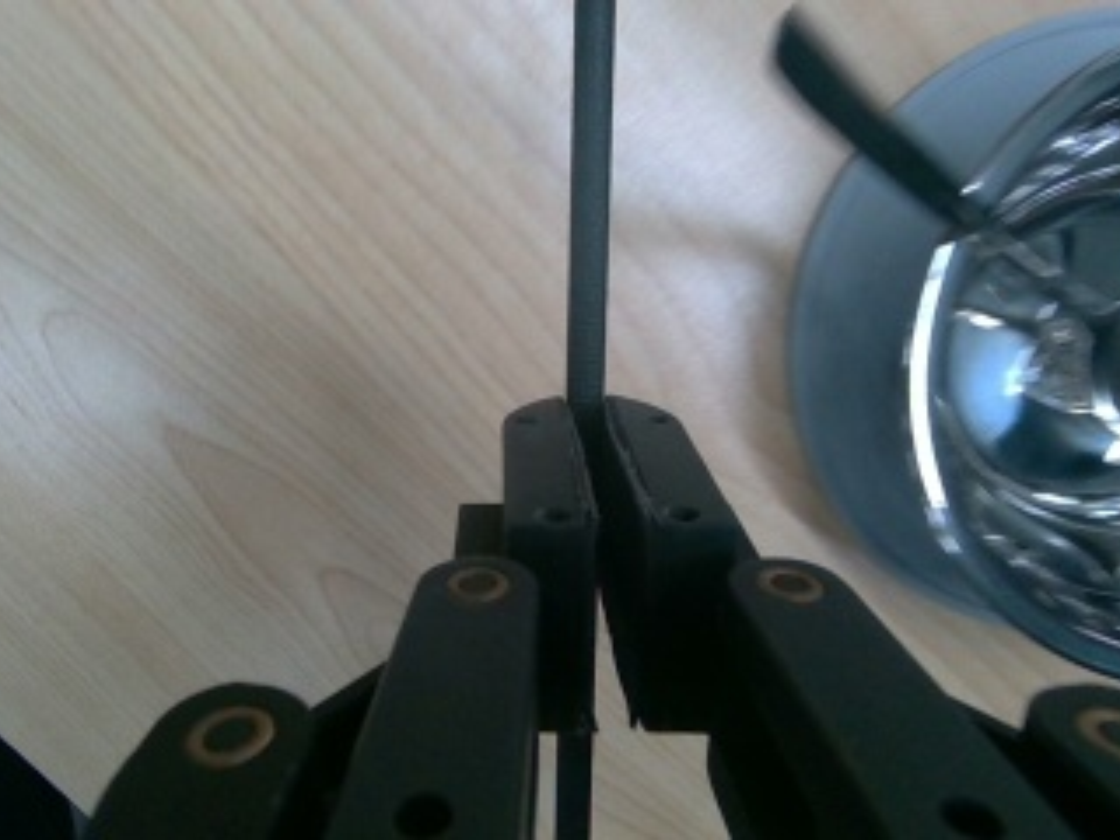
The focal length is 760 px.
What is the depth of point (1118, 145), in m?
0.167
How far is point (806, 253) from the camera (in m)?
0.193
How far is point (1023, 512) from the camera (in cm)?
19.5
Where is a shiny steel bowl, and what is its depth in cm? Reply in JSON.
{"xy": [1083, 358], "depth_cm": 18.7}
